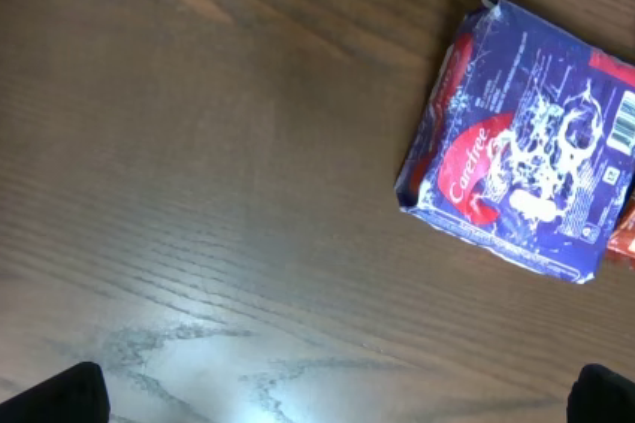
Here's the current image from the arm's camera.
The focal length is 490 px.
Input: In which direction and by how much should the end effector translate sideways to align with the purple packet?
[A] right: 9.7 centimetres [B] left: 9.7 centimetres
Output: A
Input: How far forward until the jaws are level with the purple packet?
[A] 35.0 centimetres [B] 17.3 centimetres [C] 24.6 centimetres
Output: B
